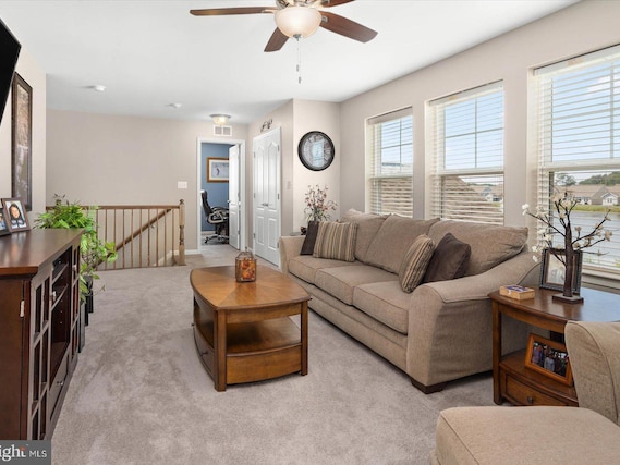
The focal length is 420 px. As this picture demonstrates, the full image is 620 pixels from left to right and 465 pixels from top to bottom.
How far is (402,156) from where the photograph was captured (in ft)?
15.5

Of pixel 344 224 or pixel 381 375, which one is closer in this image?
pixel 381 375

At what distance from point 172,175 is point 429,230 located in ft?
17.8

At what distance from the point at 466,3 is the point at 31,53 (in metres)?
3.91

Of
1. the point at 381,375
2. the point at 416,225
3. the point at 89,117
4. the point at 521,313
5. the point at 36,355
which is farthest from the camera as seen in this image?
the point at 89,117

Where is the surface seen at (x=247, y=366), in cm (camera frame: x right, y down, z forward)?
(-35, 76, 241)

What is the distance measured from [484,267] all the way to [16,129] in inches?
156

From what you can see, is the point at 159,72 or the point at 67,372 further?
the point at 159,72

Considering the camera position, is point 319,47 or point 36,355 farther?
point 319,47

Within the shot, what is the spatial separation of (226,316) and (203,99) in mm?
4324

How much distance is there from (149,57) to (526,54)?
333 cm

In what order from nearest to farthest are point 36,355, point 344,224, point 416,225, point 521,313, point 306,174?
1. point 36,355
2. point 521,313
3. point 416,225
4. point 344,224
5. point 306,174

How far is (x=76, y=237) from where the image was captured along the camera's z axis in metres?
2.56

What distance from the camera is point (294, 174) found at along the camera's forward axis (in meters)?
5.74

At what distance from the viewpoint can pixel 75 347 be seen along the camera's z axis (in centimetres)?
272

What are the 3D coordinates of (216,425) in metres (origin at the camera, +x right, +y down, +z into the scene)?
(-0.44, 0.92, 2.02)

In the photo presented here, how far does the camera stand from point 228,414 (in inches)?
83.7

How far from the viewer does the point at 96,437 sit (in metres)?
1.92

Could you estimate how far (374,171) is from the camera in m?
5.28

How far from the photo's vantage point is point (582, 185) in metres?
2.87

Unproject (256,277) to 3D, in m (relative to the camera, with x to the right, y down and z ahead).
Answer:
(-0.39, 0.33, 3.08)

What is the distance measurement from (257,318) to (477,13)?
103 inches

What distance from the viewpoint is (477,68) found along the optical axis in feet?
11.9
